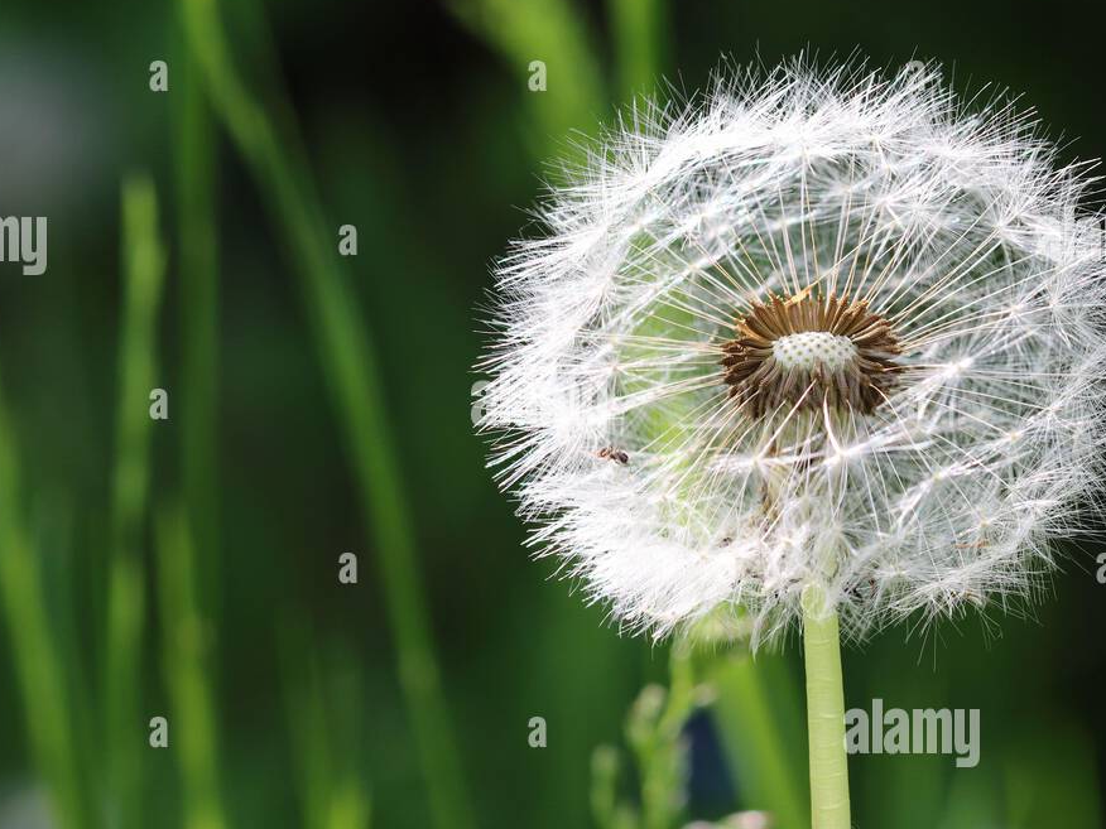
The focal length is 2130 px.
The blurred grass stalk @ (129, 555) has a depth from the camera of 0.19 m.
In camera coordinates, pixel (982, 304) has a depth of 0.17 m.
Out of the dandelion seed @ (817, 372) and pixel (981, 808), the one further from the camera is pixel (981, 808).
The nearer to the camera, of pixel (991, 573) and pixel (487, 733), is pixel (991, 573).
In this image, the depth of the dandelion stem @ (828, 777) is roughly 0.15 m.
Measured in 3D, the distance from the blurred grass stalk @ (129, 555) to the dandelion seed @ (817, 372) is 0.07 m.
